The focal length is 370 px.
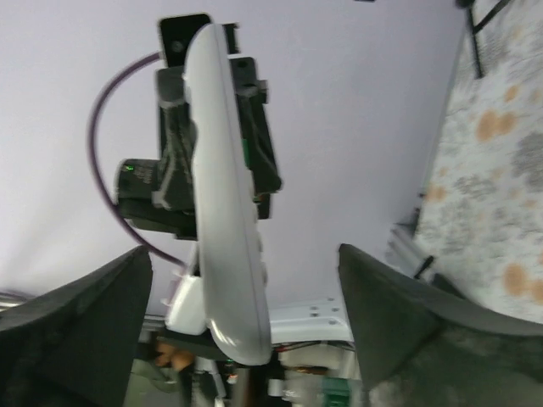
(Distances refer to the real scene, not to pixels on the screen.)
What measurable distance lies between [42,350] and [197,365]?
88.2 centimetres

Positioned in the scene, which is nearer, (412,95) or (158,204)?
(158,204)

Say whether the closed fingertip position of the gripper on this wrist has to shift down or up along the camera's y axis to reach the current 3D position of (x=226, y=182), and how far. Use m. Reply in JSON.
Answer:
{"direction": "up", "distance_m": 0.028}

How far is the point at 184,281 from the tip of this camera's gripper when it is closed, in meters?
0.32

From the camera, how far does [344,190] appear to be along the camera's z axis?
792 mm

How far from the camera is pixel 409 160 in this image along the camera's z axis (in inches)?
30.68

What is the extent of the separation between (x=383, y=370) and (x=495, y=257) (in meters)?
0.47

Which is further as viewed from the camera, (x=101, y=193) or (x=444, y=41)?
(x=101, y=193)

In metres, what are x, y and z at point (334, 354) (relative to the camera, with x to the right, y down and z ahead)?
(0.175, 0.424, 1.034)

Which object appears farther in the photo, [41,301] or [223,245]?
[223,245]

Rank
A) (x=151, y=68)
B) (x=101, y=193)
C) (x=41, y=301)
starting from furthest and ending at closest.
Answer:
(x=101, y=193)
(x=151, y=68)
(x=41, y=301)

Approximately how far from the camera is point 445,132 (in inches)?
25.72

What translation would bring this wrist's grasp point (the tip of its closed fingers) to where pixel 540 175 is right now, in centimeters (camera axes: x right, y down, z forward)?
(31.5, -5.2, 28.4)

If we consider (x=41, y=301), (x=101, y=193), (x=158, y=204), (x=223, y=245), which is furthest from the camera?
(x=101, y=193)

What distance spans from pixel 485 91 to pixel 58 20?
753 mm

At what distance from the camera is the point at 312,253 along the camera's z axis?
83.0cm

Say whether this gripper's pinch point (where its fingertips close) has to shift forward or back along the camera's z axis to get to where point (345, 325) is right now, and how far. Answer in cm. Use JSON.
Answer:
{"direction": "forward", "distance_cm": 35.5}

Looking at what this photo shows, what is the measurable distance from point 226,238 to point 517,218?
1.501ft

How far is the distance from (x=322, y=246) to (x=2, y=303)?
0.76m

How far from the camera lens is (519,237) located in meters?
0.45

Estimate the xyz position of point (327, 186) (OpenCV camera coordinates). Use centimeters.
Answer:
(11.6, -3.7, 78.8)

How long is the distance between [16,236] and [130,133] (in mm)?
368

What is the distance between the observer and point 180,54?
0.27m

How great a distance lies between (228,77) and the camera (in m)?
0.15

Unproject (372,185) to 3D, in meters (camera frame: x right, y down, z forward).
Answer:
(0.211, -0.038, 0.791)

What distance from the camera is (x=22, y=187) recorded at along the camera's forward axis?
0.77m

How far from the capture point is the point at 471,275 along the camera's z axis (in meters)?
0.54
